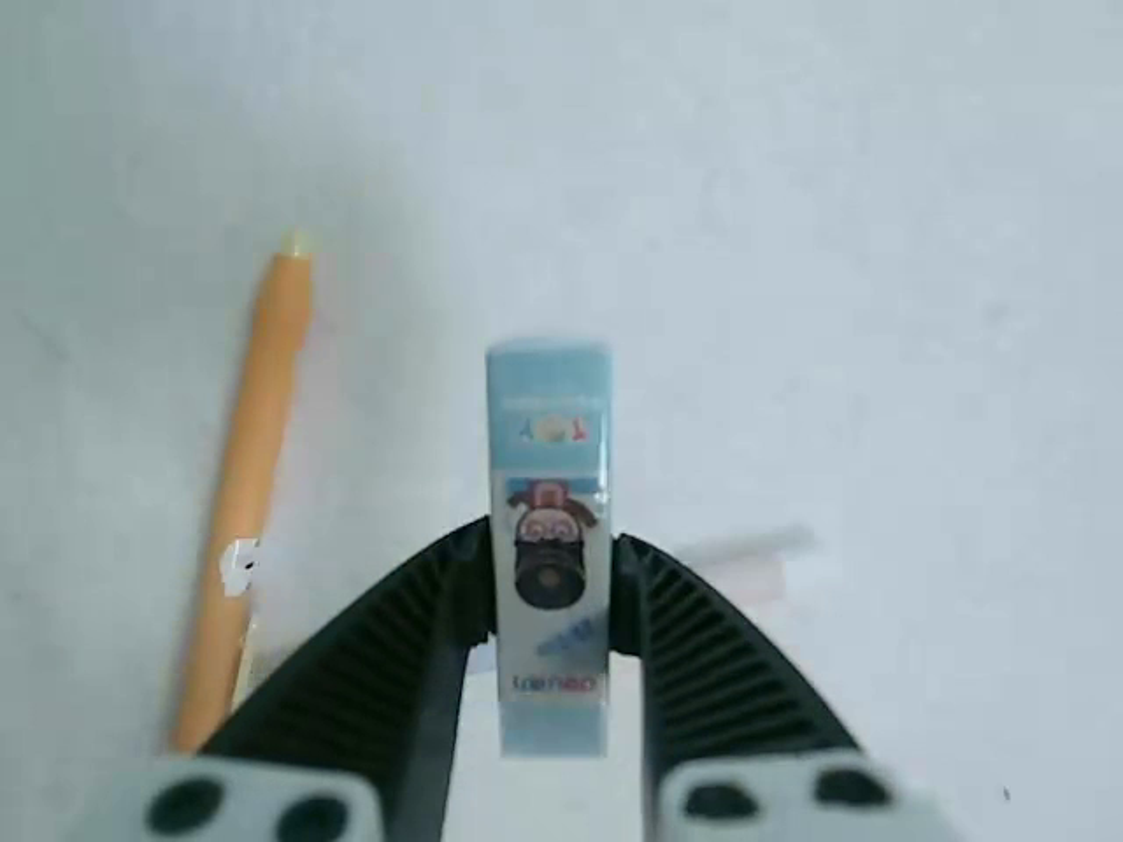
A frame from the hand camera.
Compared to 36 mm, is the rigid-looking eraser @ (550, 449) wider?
No.
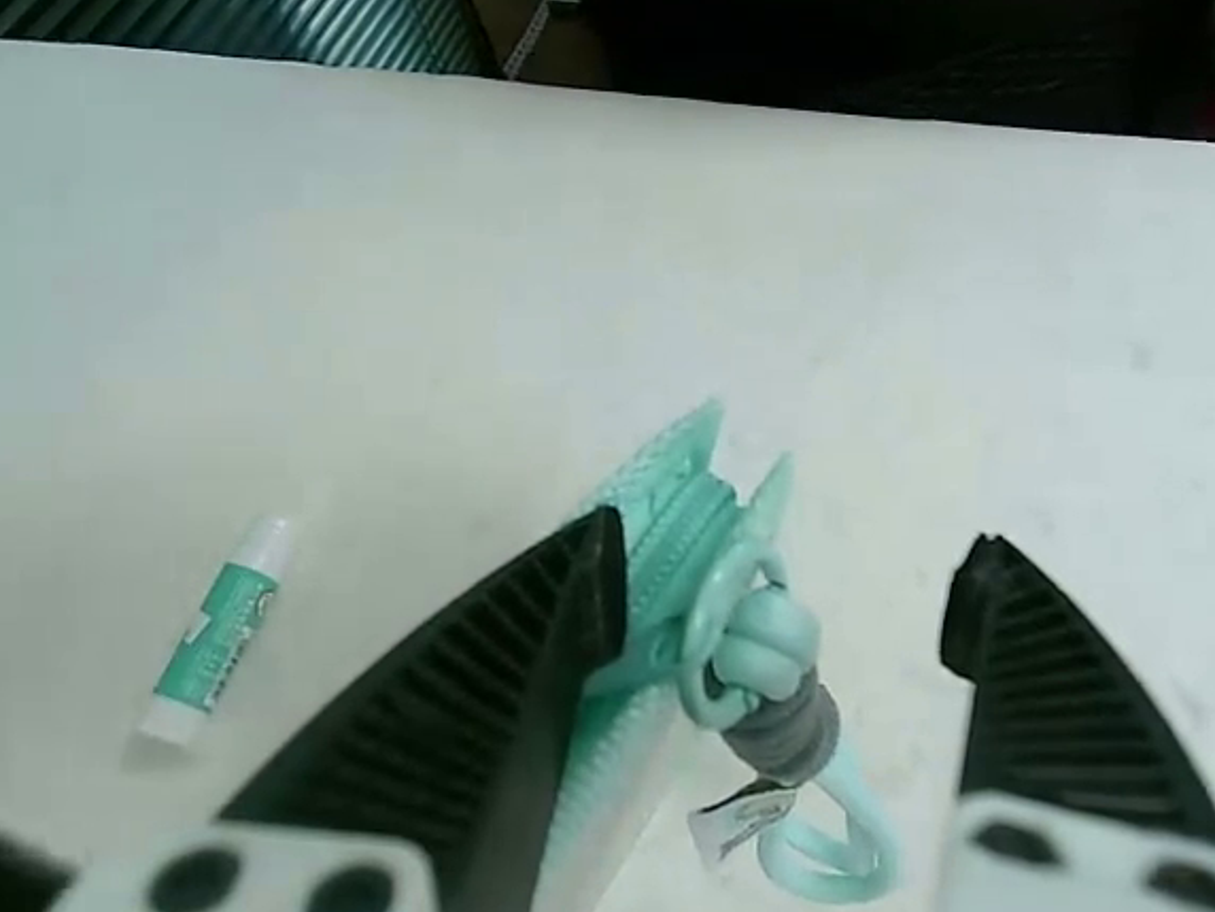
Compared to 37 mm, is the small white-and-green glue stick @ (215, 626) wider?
No.
